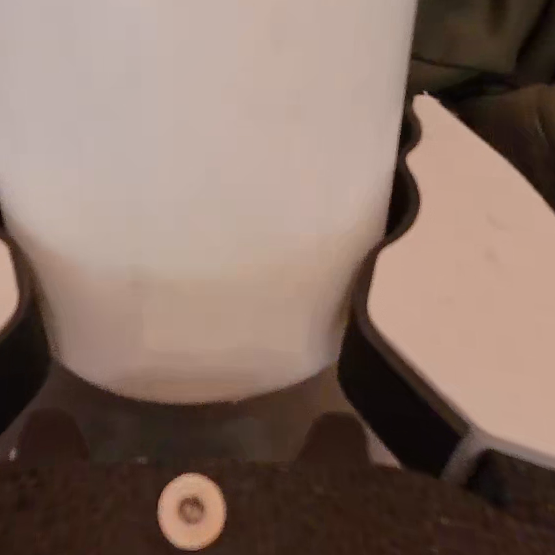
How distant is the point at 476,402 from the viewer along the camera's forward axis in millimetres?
72

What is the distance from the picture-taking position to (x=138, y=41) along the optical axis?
60mm

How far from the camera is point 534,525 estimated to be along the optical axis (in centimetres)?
6.3

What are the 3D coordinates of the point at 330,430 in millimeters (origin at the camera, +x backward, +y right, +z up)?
(-66, 5, -15)

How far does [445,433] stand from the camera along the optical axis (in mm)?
73

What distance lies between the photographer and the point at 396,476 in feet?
0.20

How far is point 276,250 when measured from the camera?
3.32 inches

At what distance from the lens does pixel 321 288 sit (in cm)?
9.3

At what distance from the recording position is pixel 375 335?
0.08 metres

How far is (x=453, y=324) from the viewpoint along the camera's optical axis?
78 mm
